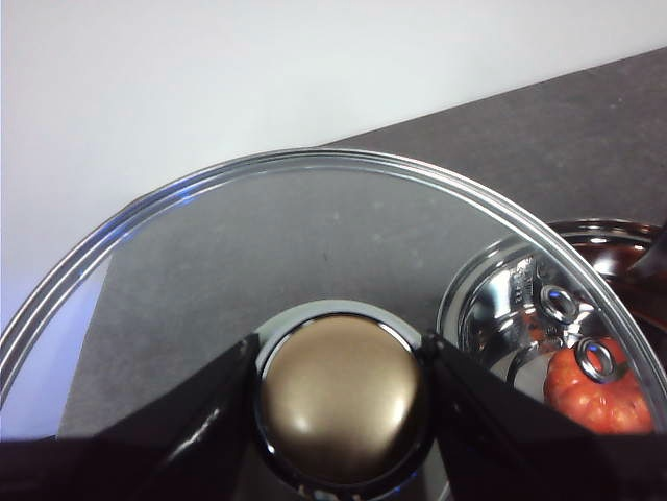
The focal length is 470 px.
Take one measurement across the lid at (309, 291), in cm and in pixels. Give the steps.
Physical size ≈ 21.2 cm
Endpoints: (31, 295), (609, 288)
Size in pixels = √((609 − 31)² + (295 − 288)²) = 578 px
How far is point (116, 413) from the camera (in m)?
0.538
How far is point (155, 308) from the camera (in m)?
0.632
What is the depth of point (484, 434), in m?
0.086
